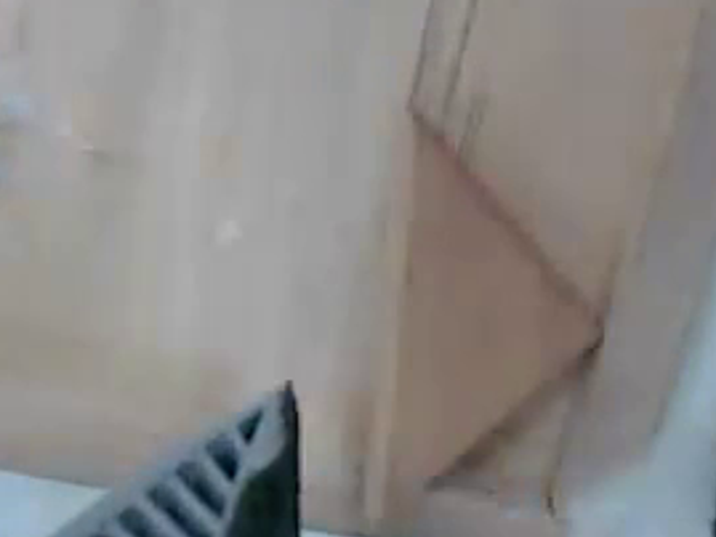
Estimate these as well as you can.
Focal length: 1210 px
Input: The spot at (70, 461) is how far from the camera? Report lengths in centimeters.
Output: 15.0 centimeters
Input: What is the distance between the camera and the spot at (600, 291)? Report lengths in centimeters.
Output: 14.1 centimeters
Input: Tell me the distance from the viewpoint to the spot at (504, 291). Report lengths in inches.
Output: 5.4 inches
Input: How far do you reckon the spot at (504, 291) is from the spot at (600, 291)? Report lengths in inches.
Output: 0.5 inches
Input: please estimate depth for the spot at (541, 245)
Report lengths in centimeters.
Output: 13.8 centimeters
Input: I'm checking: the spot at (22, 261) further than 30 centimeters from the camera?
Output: nope
